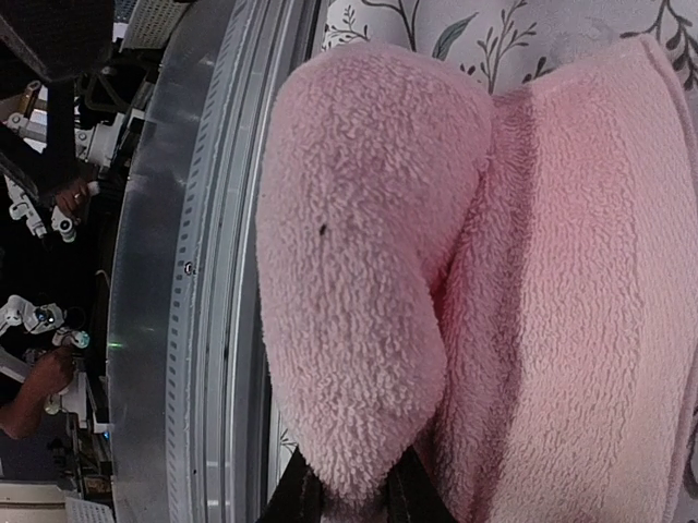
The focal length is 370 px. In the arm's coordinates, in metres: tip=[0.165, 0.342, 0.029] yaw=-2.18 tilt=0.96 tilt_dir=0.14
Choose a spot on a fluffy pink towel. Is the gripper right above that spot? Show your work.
Fluffy pink towel: pixel (478, 258)
Where the gripper would land: (382, 440)
Offset right in the image ≈ 0.036 m
Offset up in the image ≈ 0.048 m
Image right, in the arm's axes = (cos(yaw), sin(yaw)) = (cos(-2.18), sin(-2.18)) = (-0.572, -0.820)
Image up, in the arm's axes = (-sin(yaw), cos(yaw)) = (0.820, -0.572)
Move = offset right × image right + offset up × image up = 0.036 × (-0.572, -0.820) + 0.048 × (0.820, -0.572) = (0.019, -0.057) m
Goal = tip + move = (0.165, 0.342) + (0.019, -0.057) = (0.184, 0.285) m
Length of the move = √(0.019² + (-0.057)²) = 0.060 m
Lined up (within 0.02 m)? 0.060 ≥ 0.02, so no
